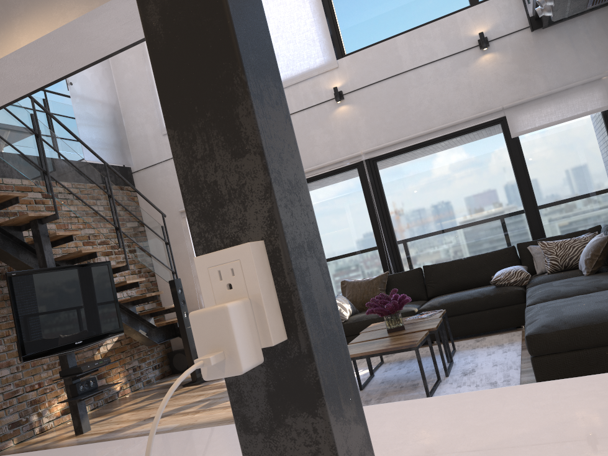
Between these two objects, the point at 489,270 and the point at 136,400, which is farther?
the point at 136,400

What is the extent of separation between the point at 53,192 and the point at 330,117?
325cm

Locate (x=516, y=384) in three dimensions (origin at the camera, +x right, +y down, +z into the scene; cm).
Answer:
(125, 92, 325)

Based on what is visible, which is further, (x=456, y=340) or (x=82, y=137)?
(x=82, y=137)

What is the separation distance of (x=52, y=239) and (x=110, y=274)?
64 centimetres

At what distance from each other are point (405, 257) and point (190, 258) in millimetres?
2908

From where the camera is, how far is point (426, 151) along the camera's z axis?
20.8ft

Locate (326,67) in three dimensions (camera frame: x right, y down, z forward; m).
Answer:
(0.27, -1.94, 6.68)

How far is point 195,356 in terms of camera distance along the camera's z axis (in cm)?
625

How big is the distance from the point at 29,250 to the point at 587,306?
4806mm

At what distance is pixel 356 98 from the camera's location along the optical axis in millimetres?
6559

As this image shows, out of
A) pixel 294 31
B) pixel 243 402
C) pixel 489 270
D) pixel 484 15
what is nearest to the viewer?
pixel 243 402

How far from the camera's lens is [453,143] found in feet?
20.5

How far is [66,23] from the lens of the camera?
2.36 meters

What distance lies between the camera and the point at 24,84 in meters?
2.82

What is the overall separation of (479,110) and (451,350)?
2.81m

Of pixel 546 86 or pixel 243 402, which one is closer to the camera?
pixel 243 402

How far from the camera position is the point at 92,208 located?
551 cm

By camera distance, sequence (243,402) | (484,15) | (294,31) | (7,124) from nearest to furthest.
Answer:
(243,402) < (7,124) < (484,15) < (294,31)

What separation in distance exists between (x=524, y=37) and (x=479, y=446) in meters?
6.05

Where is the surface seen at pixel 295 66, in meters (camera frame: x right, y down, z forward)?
(-0.11, -1.99, 6.83)

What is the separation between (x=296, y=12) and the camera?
6.81 metres

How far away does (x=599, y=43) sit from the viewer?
5597mm
